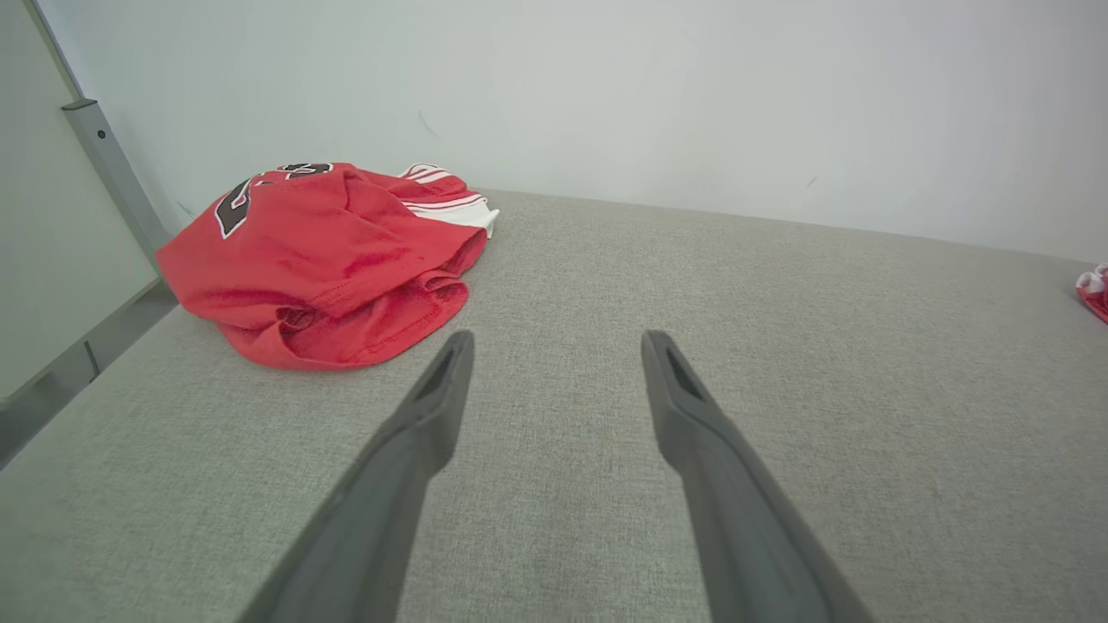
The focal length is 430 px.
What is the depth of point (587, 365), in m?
0.254
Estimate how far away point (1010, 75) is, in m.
0.483
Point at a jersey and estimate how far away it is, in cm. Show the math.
Pixel: (329, 260)
Edge pixels: (158, 266), (471, 266)
Apparent size = 471 - 158 = 313 px
Actual size ≈ 20.5 cm
Depth = focal length * actual size / apparent size = 430 * 20.5 / 313 = 28.2 cm
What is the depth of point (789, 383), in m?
0.253
